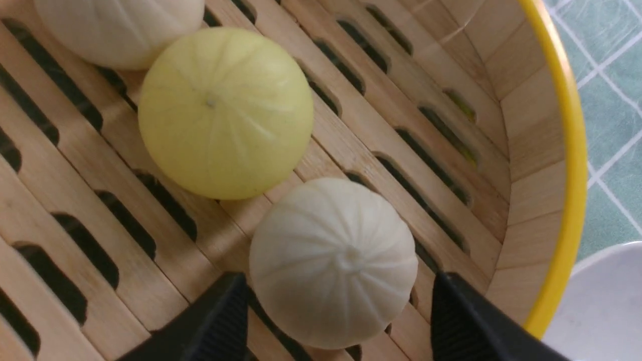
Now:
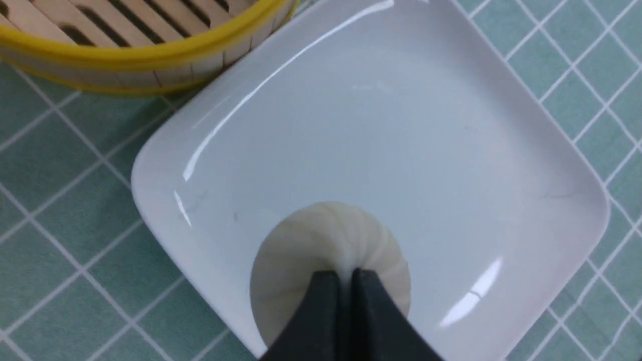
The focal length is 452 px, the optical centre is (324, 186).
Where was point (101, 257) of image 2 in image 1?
out of view
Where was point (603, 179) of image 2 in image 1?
out of view
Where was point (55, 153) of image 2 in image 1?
out of view
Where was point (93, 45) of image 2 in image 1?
out of view
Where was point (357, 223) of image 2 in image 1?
moved
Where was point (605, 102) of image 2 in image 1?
out of view
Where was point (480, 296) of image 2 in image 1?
out of view
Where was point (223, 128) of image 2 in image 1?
out of view
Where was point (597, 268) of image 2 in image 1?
out of view
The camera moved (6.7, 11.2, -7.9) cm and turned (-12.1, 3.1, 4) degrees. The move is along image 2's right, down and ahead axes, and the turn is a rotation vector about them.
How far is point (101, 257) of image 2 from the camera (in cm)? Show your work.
In image 1: out of view, so can't triangulate
Depth by eye ≈ 24.8 cm
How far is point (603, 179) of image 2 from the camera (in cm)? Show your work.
In image 1: out of view, so can't triangulate
Depth by eye ≈ 32.5 cm
